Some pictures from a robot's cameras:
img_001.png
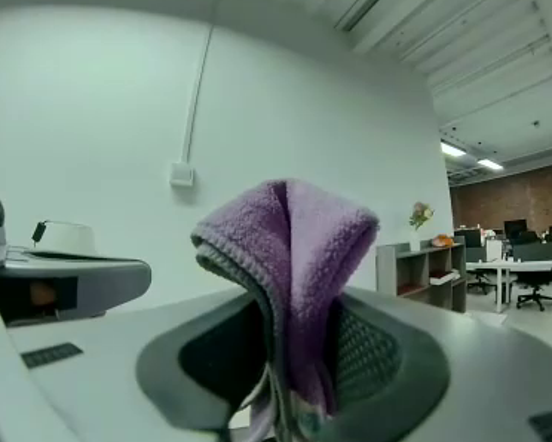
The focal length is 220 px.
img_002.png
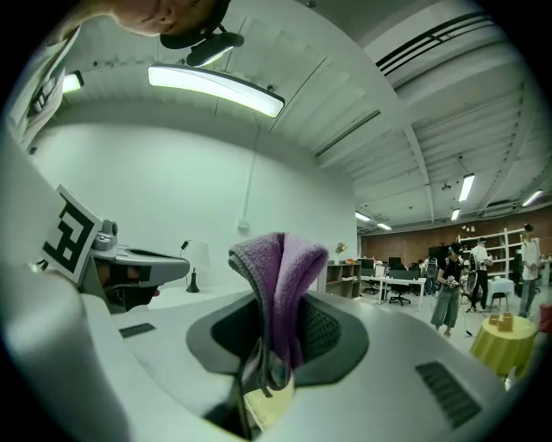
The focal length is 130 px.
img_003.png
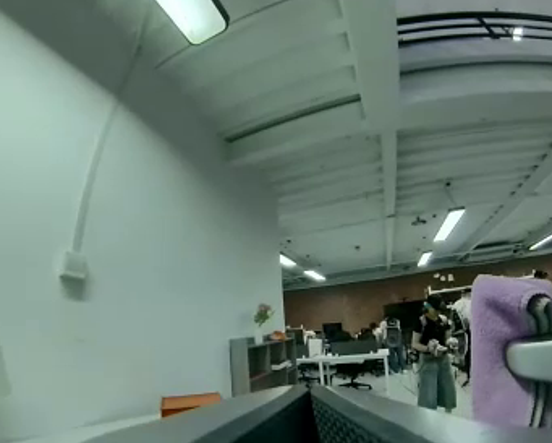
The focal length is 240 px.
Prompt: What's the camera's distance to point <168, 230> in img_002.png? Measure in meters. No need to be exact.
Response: 0.88 meters

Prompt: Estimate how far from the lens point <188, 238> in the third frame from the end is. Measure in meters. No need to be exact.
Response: 0.85 meters

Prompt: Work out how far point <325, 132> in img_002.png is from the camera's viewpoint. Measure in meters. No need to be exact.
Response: 1.38 meters

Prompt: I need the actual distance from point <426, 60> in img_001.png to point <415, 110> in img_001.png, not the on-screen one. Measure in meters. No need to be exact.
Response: 0.55 meters

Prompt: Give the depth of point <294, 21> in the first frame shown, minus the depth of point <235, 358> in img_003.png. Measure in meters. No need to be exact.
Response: -0.39 meters

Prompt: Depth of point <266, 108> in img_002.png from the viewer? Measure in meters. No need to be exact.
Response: 0.87 meters

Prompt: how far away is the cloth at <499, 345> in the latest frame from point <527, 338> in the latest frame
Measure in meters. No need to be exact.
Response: 0.02 meters

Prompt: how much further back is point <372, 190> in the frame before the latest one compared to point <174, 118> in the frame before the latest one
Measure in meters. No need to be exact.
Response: 1.51 meters

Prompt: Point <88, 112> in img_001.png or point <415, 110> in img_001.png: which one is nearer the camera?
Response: Point <88, 112> in img_001.png

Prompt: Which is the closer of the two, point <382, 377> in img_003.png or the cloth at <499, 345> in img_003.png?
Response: The cloth at <499, 345> in img_003.png

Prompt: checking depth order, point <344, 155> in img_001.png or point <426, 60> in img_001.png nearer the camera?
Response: Point <344, 155> in img_001.png

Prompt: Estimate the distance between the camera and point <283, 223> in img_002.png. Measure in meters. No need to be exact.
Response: 1.37 meters

